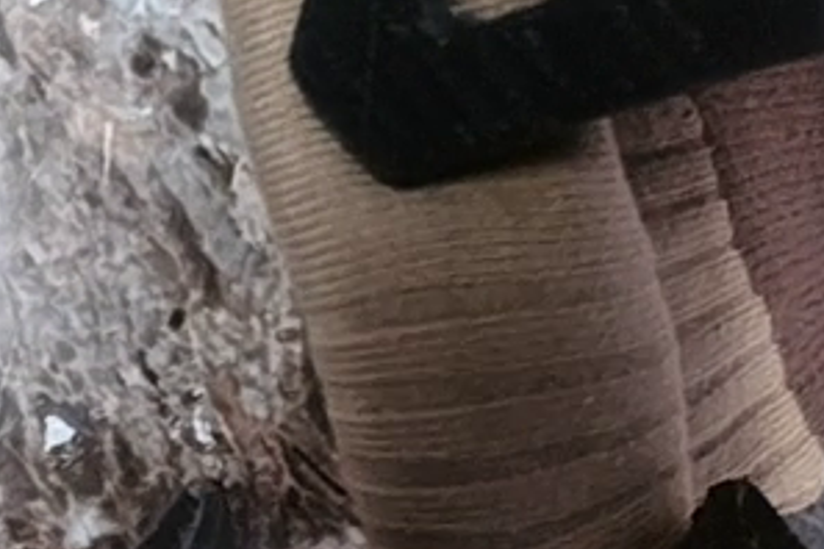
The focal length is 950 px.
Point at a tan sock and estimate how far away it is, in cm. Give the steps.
Location: (492, 334)
Edges: (285, 252), (618, 156)
Size in the image = √((618 − 285)² + (252 − 156)²) = 347 px
Physical size ≈ 3.2 cm
Depth = focal length × physical size ÷ size in the image = 950 × 3.2 ÷ 347 = 8.8 cm
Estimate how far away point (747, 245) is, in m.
0.108
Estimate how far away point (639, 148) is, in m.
0.100
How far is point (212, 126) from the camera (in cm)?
10.0
